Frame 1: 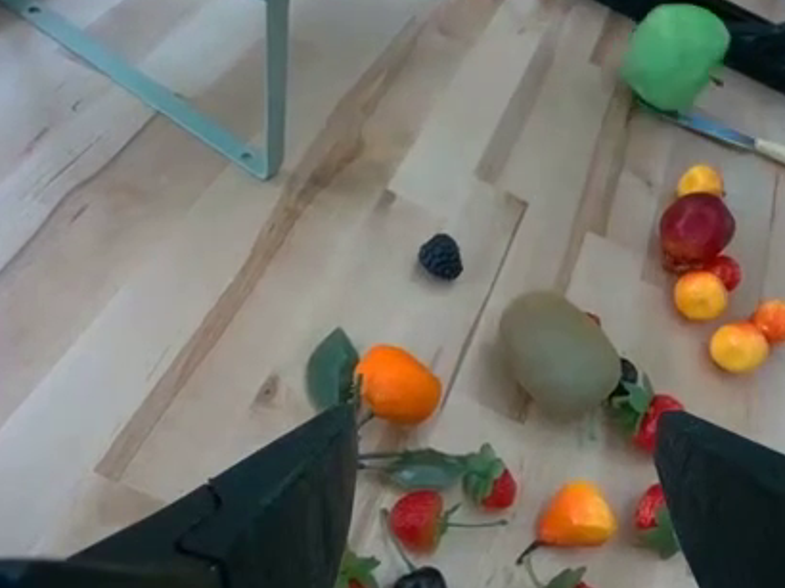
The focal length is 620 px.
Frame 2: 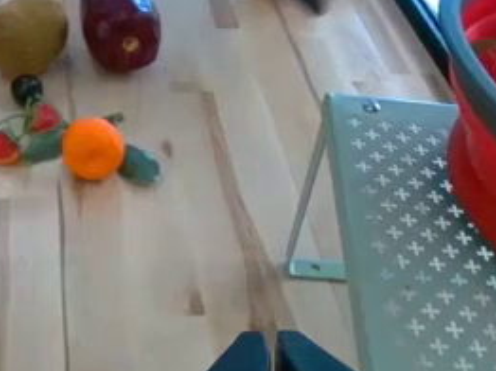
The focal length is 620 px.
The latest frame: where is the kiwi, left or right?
Left.
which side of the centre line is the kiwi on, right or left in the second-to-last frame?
Right.
